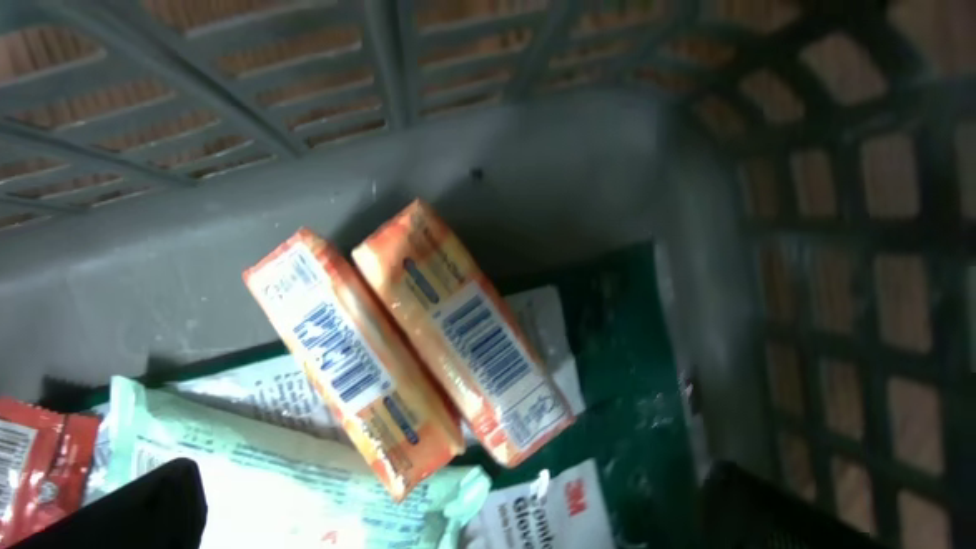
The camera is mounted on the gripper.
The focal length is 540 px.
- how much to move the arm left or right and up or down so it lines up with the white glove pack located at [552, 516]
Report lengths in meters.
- right by 0.042 metres; down by 0.096 metres
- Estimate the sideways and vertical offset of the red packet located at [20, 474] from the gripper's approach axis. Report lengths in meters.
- left by 0.149 metres; down by 0.066 metres
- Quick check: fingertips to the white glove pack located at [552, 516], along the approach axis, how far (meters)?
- about 0.081 metres
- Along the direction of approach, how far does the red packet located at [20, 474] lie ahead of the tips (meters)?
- about 0.070 metres
